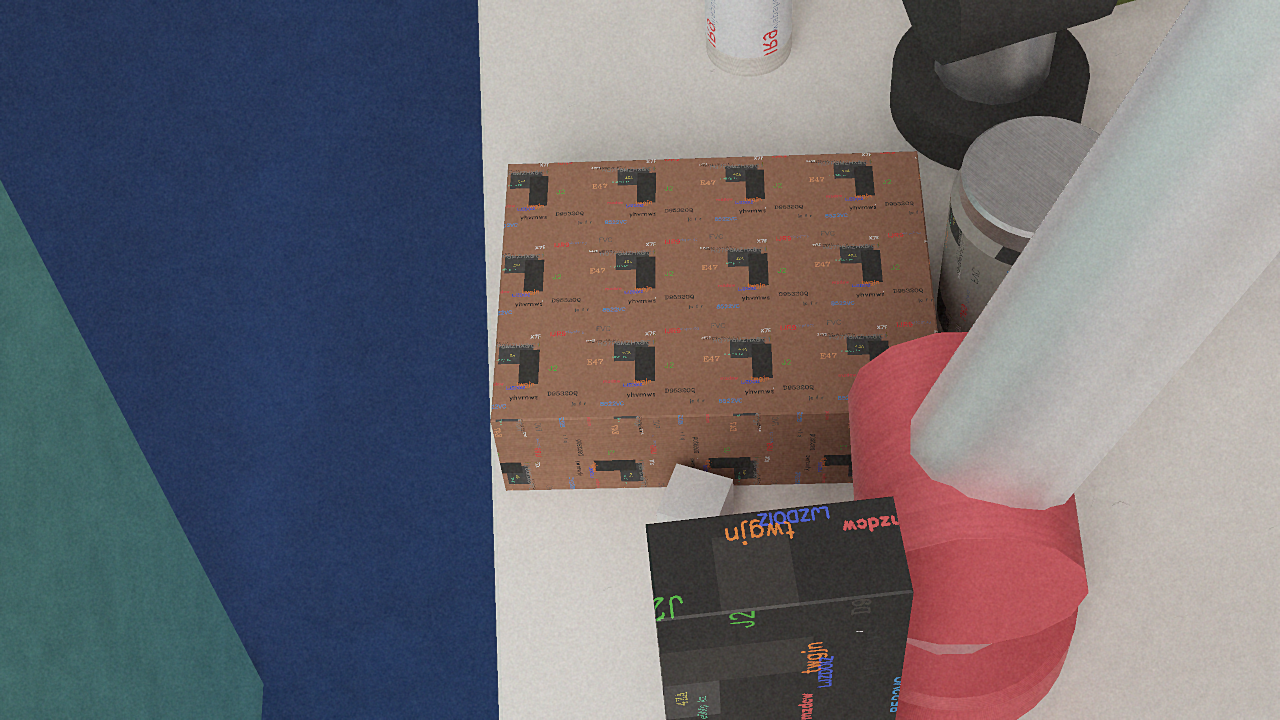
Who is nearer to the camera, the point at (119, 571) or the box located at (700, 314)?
the box located at (700, 314)

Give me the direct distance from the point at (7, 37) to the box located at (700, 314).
189.1 centimetres

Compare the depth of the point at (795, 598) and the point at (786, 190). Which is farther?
the point at (786, 190)

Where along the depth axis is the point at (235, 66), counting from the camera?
239.5 centimetres

